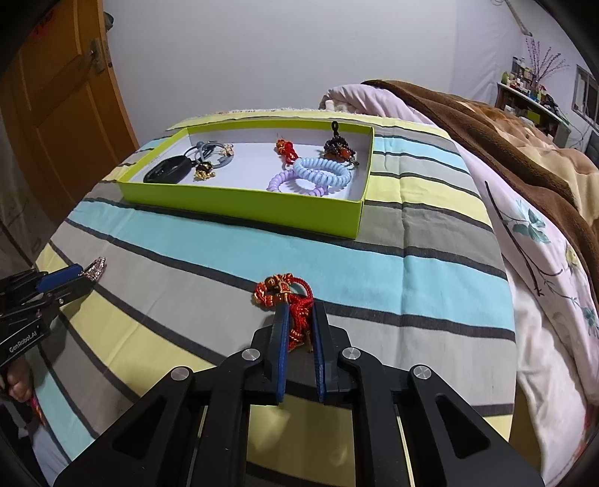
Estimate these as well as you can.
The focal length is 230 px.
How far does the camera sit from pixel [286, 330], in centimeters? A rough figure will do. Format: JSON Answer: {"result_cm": 9}
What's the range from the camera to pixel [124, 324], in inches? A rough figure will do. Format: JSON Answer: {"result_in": 5}
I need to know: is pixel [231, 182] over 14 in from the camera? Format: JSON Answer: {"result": false}
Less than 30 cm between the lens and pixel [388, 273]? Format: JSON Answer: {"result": true}
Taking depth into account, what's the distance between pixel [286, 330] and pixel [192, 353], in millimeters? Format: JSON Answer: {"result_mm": 71}
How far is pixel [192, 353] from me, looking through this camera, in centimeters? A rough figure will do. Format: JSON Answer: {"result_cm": 12}
